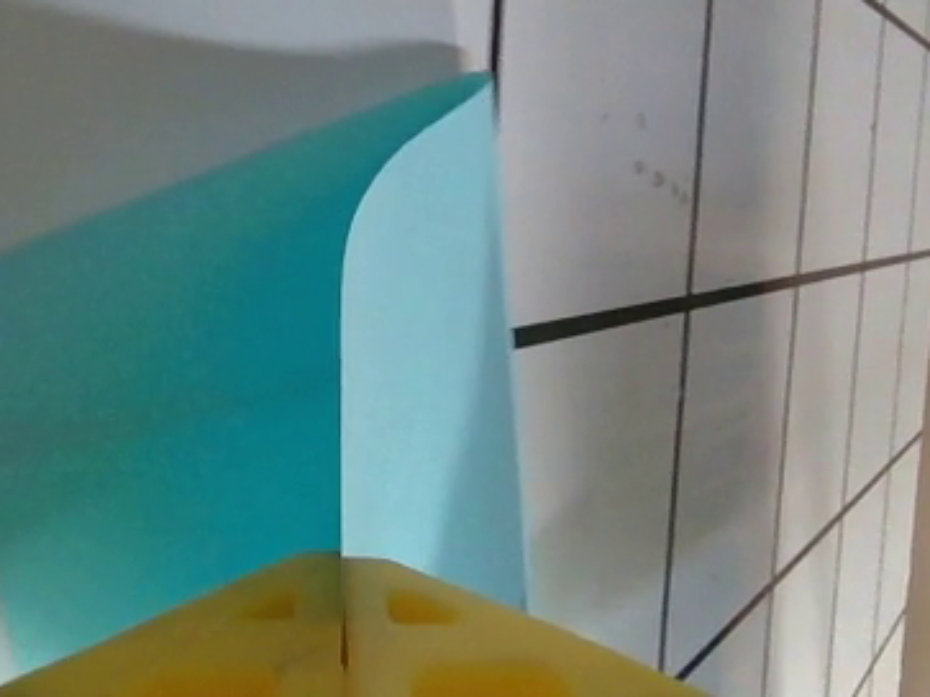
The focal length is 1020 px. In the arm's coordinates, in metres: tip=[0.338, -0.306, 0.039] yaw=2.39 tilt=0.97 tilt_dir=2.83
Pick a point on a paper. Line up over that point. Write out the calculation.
Paper: pixel (244, 370)
Spot straight below the gripper: (125, 539)
Gap right in the image ≈ 0.020 m
Gap up in the image ≈ 0.016 m
Image right, in the arm's axes = (cos(yaw), sin(yaw)) = (cos(2.39), sin(2.39)) = (-0.731, 0.683)
Image up, in the arm's axes = (-sin(yaw), cos(yaw)) = (-0.683, -0.731)
Move = gap right × image right + gap up × image up = 0.020 × (-0.731, 0.683) + 0.016 × (-0.683, -0.731) = (-0.026, 0.002) m
Target = tip + move = (0.338, -0.306) + (-0.026, 0.002) = (0.312, -0.304) m
Distance to move = √((-0.026)² + 0.002²) = 0.026 m
Lined up before the move (within 0.02 m)? 0.026 ≥ 0.02, so no
